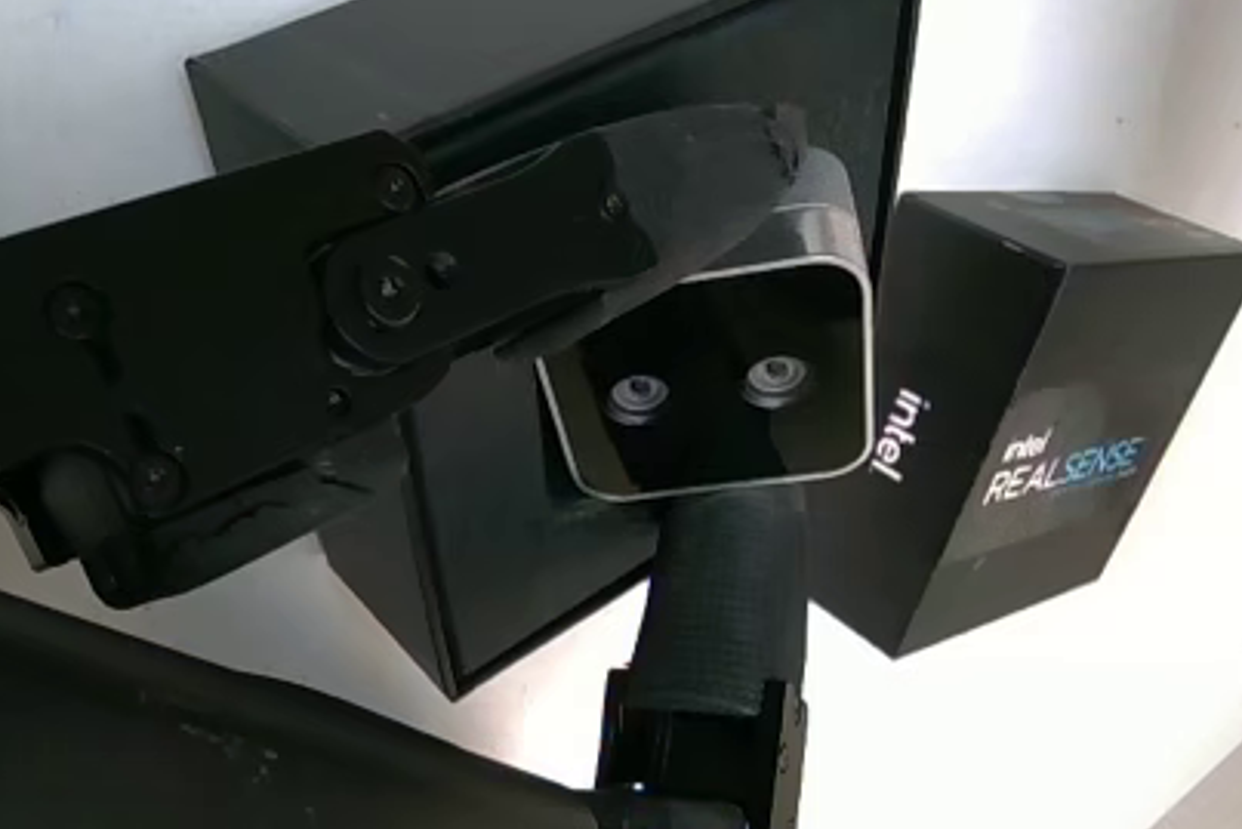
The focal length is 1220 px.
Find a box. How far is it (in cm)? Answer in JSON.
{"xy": [1052, 325], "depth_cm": 22.4}
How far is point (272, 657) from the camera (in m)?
0.204
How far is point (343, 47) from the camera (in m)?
0.139
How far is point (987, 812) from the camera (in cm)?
49.7
